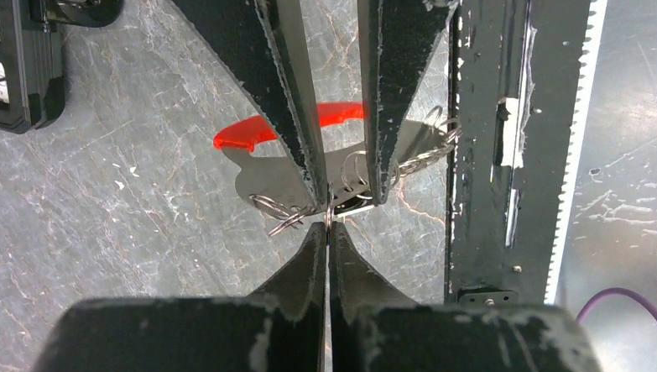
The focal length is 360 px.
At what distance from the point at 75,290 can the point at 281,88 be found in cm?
50.1

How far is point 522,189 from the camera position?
1.242 feet

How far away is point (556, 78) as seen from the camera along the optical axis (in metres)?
0.335

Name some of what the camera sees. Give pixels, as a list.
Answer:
- chain (416,162)
- red fob (244,135)

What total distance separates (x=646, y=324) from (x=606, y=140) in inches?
10.46

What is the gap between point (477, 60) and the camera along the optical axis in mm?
334

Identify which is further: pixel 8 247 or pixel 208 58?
pixel 8 247

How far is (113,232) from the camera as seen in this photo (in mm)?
417

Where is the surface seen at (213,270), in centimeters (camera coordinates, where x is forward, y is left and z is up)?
(43.4, 13.7, -10.1)

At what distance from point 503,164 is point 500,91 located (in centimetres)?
7.5

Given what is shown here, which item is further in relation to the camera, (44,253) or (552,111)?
(44,253)

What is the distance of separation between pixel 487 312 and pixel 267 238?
1.292 feet

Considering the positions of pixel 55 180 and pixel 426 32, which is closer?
pixel 426 32

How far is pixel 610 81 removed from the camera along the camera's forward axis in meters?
0.335

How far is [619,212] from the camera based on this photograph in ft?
1.272

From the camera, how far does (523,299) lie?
0.433 metres

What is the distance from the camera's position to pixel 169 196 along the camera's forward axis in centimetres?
39.7

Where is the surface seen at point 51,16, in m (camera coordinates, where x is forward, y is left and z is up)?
(0.285, 0.219, 0.134)
